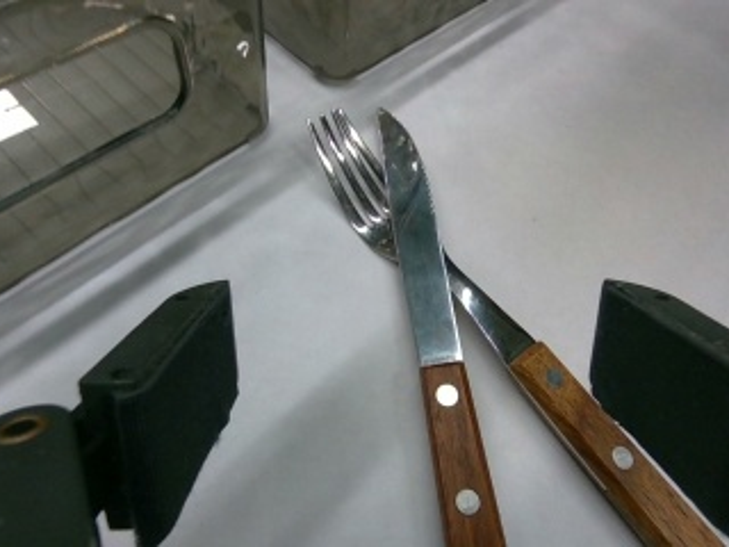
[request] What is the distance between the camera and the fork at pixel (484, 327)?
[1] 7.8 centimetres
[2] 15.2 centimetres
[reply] [2]
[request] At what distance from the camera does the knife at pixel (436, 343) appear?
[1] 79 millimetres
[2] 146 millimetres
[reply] [2]
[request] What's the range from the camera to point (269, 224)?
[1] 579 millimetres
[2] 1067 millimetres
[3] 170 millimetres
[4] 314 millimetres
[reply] [3]
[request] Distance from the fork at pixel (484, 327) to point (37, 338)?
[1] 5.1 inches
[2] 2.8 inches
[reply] [1]
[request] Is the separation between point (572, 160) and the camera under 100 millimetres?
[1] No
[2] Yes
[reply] [1]
